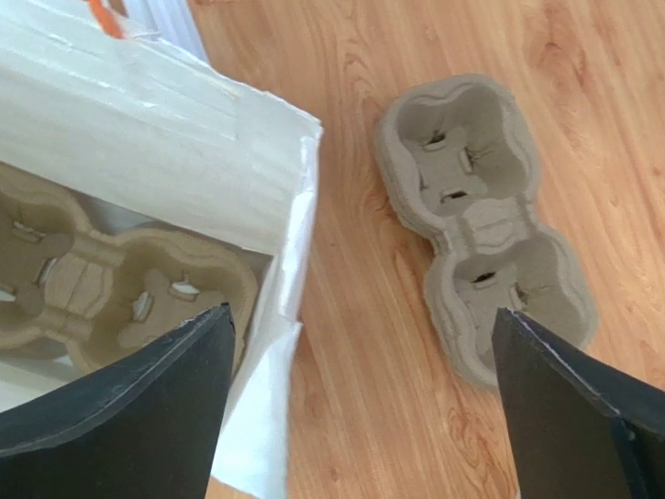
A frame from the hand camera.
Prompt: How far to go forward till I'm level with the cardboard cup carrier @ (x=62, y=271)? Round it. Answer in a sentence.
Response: For the fingertips to be even with the cardboard cup carrier @ (x=62, y=271), the arm must advance 0.14 m.

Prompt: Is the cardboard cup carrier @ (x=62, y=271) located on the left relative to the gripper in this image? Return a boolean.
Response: True

